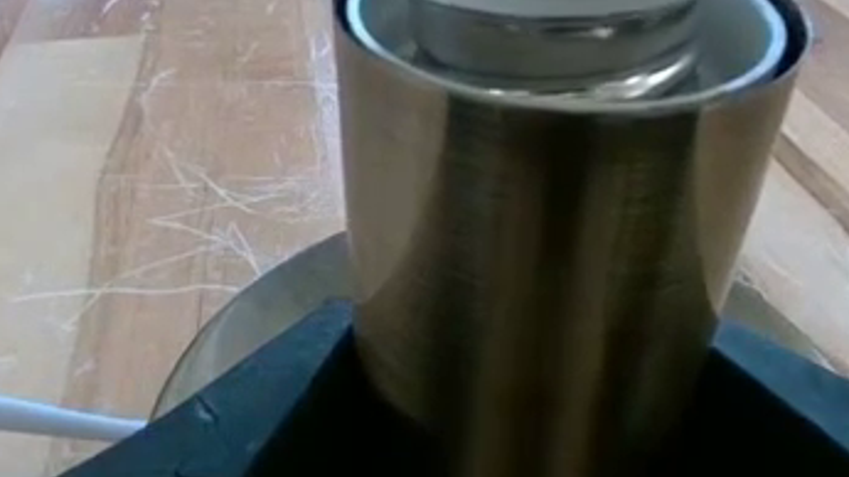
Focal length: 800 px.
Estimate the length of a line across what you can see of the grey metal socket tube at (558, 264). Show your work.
Real size ≈ 3.7 cm
Edges: (352, 256), (730, 272)
Size in the image = √((730 − 352)² + (272 − 256)²) = 378 px
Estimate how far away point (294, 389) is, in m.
0.076
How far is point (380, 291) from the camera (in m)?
0.080
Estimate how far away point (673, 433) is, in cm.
8.7
